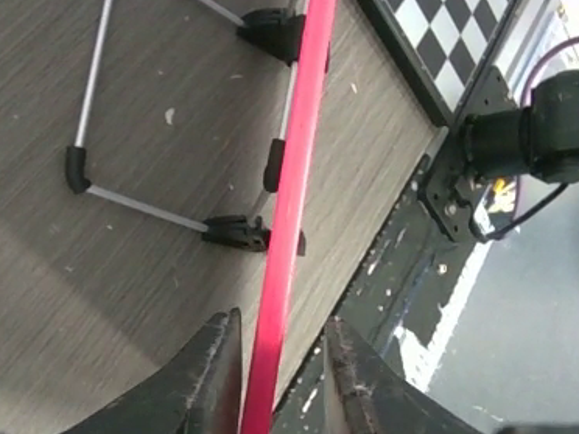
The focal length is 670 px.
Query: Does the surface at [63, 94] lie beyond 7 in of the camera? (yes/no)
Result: Yes
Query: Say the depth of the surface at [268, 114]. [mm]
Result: 483
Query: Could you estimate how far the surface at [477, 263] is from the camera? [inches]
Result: 25.6
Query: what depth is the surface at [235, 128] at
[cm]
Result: 46.2
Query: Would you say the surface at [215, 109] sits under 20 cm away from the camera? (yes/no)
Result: No
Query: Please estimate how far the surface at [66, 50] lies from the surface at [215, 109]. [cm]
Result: 10.6
